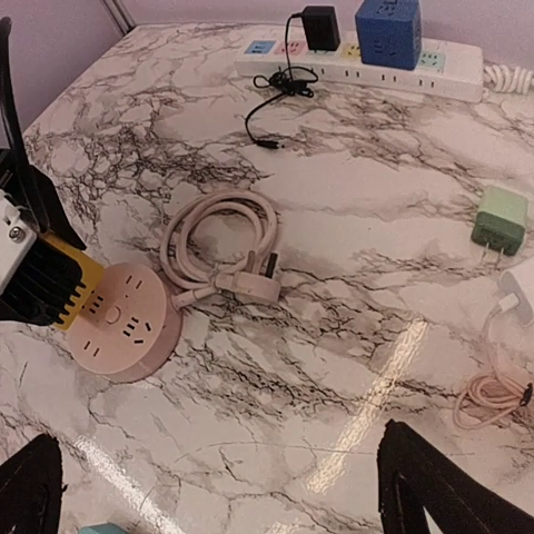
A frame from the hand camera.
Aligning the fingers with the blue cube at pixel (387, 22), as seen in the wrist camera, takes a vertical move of 7 inches up.
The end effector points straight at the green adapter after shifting 8 inches right and 1 inch up.
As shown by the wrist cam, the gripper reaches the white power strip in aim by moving up.
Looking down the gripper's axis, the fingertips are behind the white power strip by 12 inches.
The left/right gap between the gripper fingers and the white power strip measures 10 inches right.
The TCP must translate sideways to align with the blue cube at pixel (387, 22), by 7 inches right.
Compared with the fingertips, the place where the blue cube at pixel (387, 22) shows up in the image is higher.
